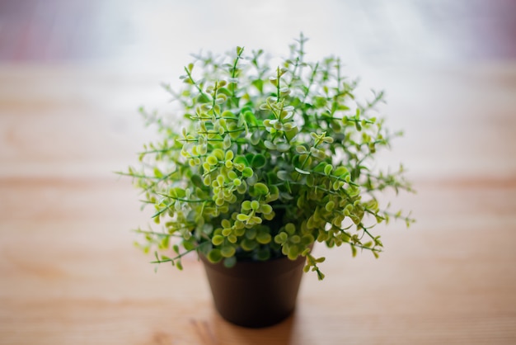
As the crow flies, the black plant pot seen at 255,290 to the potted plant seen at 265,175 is eleven centimetres.
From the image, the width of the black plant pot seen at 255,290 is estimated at seven centimetres.
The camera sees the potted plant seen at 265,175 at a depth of seventy-one centimetres.
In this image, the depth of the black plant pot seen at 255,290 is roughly seventy-six centimetres.
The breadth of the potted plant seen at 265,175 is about twenty-two centimetres.
